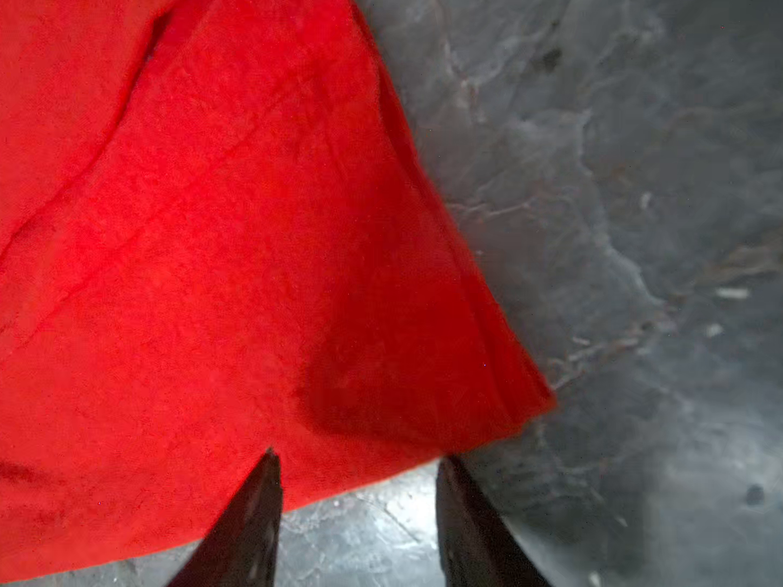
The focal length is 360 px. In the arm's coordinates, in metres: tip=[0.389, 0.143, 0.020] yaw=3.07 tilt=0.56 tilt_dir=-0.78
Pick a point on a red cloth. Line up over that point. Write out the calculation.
Red cloth: pixel (179, 279)
Where the gripper would land: (372, 448)
Gap right in the image ~ -0.069 m
Gap up in the image ~ 0.041 m
Image right, in the arm's axes = (cos(yaw), sin(yaw)) = (cos(3.07), sin(3.07)) = (-0.997, 0.072)
Image up, in the arm's axes = (-sin(yaw), cos(yaw)) = (-0.072, -0.997)
Move = gap right * image right + gap up * image up = -0.069 * (-0.997, 0.072) + 0.041 * (-0.072, -0.997) = (0.066, -0.046) m
New position = tip + move = (0.389, 0.143) + (0.066, -0.046) = (0.455, 0.097) m
Length of the move = sqrt(0.066**2 + (-0.046)**2) = 0.080 m
Lined up to begin with (within 0.02 m)? 0.080 >= 0.02, so no
